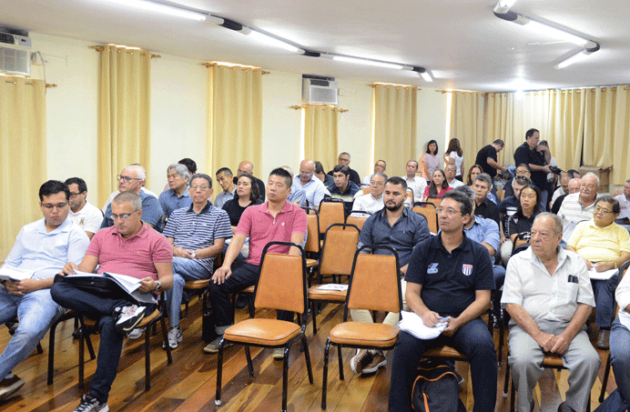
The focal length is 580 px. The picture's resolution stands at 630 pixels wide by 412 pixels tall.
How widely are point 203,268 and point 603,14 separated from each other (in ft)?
13.7

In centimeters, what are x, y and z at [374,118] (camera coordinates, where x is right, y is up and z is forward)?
(122, 177, 1167)

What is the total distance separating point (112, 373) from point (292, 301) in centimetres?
112

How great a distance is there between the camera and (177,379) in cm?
388

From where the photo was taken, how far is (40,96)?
6.55 metres

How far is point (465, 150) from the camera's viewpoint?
13.0m

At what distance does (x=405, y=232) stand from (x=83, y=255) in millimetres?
2296

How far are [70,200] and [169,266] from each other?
5.18ft

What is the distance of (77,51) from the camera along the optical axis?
708 centimetres

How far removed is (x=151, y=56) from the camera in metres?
7.91

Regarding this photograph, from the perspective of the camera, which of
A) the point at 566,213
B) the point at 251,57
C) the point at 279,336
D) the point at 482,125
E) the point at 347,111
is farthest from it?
the point at 482,125

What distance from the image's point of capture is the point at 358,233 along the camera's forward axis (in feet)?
14.9

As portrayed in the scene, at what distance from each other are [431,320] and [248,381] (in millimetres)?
1403

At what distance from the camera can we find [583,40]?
6.29m

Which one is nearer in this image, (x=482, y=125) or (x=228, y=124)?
(x=228, y=124)

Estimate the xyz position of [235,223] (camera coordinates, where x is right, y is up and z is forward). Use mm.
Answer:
(-782, -172, 5759)

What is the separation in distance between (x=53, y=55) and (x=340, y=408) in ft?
18.1

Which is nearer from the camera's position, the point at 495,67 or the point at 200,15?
the point at 200,15

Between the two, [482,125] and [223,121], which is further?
[482,125]

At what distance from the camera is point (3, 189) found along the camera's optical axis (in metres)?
6.29

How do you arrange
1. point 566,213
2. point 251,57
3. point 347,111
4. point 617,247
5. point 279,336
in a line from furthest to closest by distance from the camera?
point 347,111 > point 251,57 > point 566,213 > point 617,247 > point 279,336

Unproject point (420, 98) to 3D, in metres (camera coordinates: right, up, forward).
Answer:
(2.27, 2.31, 12.33)

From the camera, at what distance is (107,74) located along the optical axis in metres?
7.30
